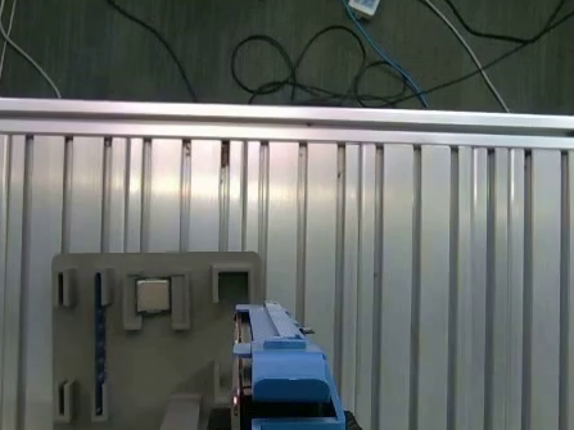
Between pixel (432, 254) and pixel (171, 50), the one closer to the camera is pixel (432, 254).
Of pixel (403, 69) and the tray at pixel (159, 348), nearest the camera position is the tray at pixel (159, 348).
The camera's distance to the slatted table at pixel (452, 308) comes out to 0.540 meters.
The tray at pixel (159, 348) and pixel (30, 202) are 0.199 meters apart.
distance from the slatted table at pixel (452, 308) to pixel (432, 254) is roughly 0.060 meters
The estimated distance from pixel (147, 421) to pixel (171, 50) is 1.100 meters.
